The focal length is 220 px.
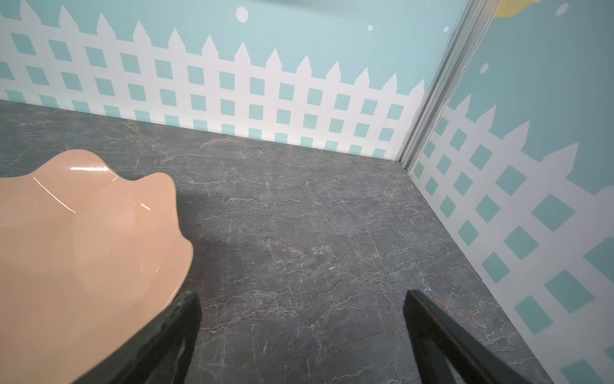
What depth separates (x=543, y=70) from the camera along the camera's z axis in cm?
27.1

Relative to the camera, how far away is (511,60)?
1.024 feet

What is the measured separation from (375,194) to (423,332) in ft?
0.998

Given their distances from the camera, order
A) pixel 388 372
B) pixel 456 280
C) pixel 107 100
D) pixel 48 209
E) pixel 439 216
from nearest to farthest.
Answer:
pixel 388 372
pixel 48 209
pixel 456 280
pixel 439 216
pixel 107 100

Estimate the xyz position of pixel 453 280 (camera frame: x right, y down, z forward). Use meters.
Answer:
(0.186, 0.111, 0.262)

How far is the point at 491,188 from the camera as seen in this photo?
0.322 m

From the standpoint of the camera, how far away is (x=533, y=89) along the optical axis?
0.280 meters

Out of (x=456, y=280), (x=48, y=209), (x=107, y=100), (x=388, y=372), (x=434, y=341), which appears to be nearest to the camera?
(x=434, y=341)

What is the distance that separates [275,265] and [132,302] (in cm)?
12.3

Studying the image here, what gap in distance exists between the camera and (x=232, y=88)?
44.1cm

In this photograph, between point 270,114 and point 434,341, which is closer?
point 434,341

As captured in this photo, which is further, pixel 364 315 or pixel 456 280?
pixel 456 280

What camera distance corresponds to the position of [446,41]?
1.322 ft

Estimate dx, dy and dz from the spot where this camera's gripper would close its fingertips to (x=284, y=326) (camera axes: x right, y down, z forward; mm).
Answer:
(-15, 69, 97)

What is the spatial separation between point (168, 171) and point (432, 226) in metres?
0.412

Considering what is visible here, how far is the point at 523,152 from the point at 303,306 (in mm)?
338

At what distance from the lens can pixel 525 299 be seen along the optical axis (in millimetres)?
266

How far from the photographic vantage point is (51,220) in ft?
0.659

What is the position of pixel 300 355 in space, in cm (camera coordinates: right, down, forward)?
(-0.1, 13.3, 17.7)

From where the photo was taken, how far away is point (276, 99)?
0.455 meters

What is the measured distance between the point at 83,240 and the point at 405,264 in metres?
0.345

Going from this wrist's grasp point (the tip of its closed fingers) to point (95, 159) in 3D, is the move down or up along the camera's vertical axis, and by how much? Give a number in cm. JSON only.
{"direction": "up", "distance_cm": 7.3}

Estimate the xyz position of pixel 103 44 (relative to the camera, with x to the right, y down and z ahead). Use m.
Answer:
(-0.367, -0.239, 0.395)

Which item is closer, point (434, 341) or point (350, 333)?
point (434, 341)

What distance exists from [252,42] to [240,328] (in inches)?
16.64

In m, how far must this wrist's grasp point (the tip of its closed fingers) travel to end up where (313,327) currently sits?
0.125

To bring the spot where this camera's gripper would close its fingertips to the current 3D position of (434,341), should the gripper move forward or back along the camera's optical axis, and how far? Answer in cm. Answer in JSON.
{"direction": "back", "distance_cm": 1.8}
